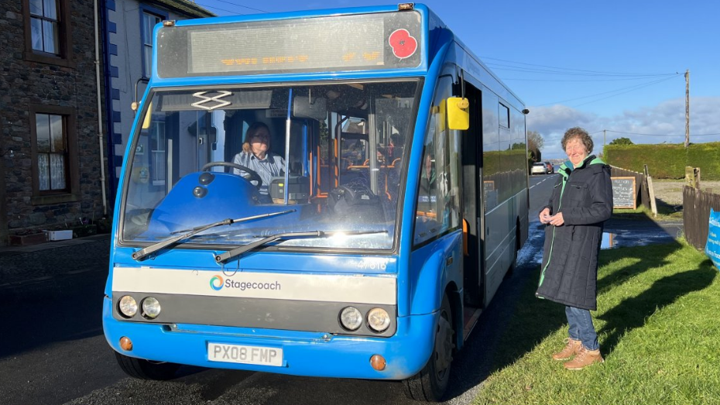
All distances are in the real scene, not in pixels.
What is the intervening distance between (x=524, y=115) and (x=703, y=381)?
6.71 metres

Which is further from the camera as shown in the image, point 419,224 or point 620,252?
point 620,252

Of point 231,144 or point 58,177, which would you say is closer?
point 231,144

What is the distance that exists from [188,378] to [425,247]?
2.25 metres

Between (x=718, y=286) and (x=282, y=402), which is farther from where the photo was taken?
(x=718, y=286)

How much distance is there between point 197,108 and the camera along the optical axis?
14.5 feet

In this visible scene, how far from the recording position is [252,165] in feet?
14.5

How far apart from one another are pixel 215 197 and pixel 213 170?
11.5 inches

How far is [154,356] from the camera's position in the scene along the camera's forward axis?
4078 millimetres

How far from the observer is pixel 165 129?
4432mm

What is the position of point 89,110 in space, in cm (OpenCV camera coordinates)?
(-673, -229, 1569)

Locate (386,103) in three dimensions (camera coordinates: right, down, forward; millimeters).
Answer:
(177, -656, 4184)

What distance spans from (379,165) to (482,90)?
2.57 metres

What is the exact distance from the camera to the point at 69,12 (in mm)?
15149

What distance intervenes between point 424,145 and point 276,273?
1.23m

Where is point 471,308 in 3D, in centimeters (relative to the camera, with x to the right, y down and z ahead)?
(107, 102, 609)

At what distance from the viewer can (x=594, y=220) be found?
4.77 m

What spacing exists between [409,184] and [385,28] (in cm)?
112

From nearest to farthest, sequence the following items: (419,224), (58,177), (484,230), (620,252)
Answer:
(419,224) < (484,230) < (620,252) < (58,177)

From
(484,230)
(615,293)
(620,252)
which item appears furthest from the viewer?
(620,252)

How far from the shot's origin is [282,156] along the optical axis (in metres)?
4.32

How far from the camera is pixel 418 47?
4179mm

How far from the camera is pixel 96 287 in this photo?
9.13 metres
